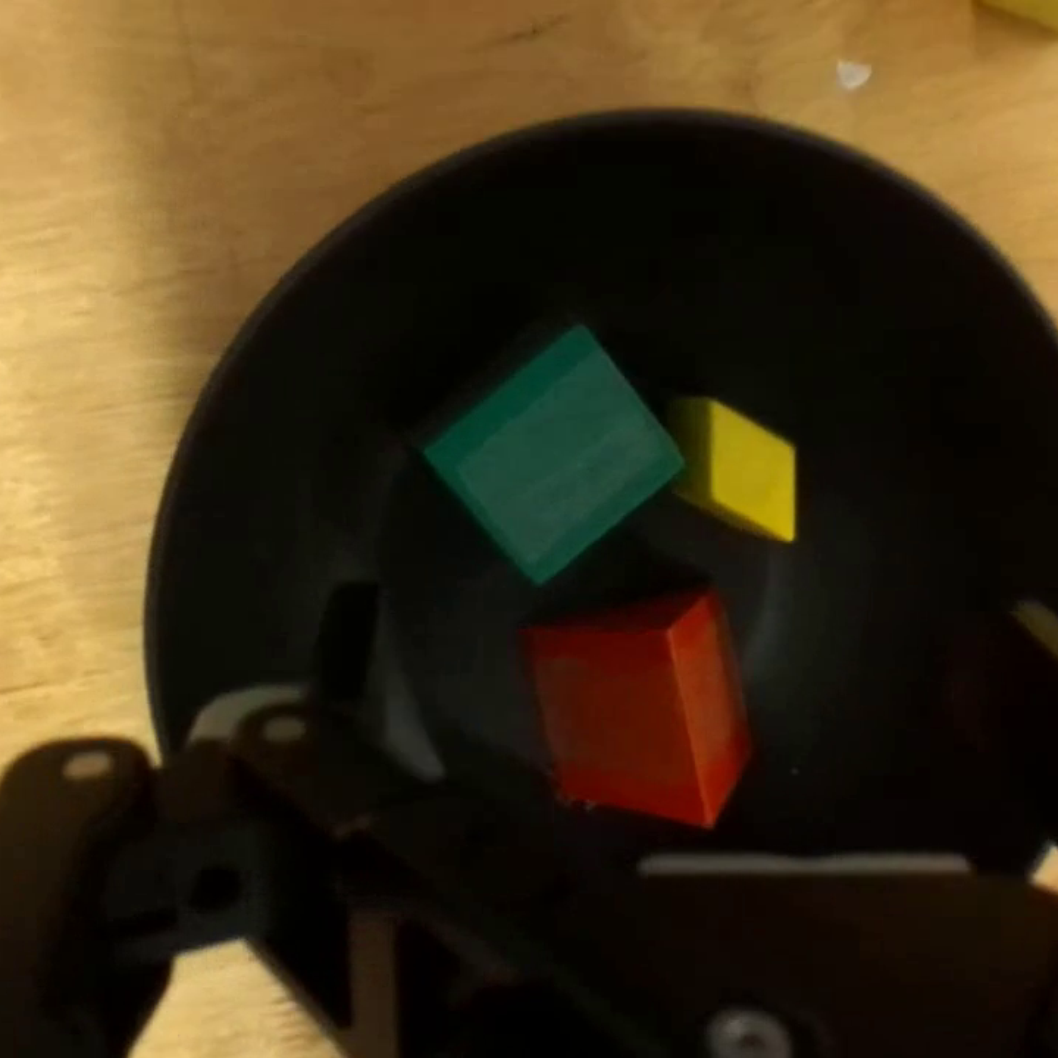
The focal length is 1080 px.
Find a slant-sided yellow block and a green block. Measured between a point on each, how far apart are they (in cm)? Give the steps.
Slant-sided yellow block: at (741, 460), depth: about 22.0 cm
Green block: at (559, 453), depth: about 20.8 cm
Difference in the image plane: about 3.8 cm
Depth difference = 22.0 - 20.8 = 1.2 cm
Distance = sqrt(difference in the image plane^2 + depth difference^2) = sqrt(3.8^2 + 1.2^2) = 4.0 cm
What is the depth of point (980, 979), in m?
0.08
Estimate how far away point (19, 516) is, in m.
0.23
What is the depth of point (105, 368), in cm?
22.7
